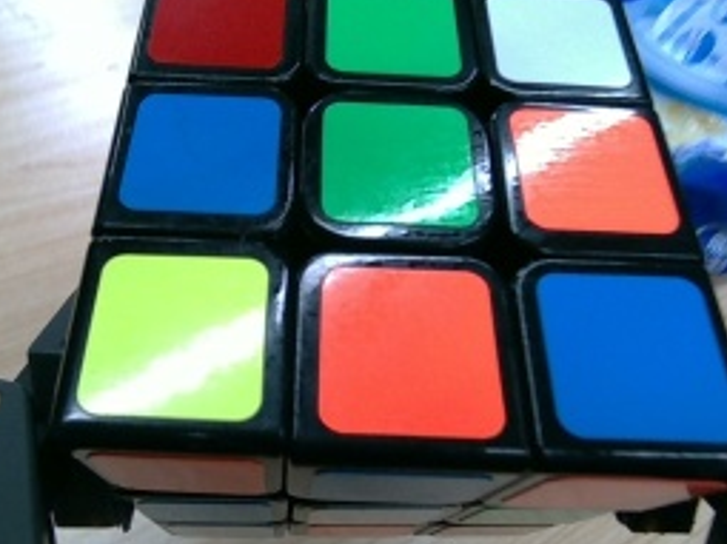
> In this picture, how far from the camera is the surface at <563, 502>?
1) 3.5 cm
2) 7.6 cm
2) 7.6 cm
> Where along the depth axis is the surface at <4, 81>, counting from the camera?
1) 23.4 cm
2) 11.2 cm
1) 23.4 cm
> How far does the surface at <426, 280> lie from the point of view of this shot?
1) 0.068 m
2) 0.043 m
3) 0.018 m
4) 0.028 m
1) 0.068 m
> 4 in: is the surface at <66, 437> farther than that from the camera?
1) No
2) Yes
1) No
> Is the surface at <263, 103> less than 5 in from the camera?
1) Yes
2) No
1) Yes
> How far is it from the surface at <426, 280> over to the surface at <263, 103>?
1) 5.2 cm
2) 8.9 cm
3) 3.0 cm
3) 3.0 cm
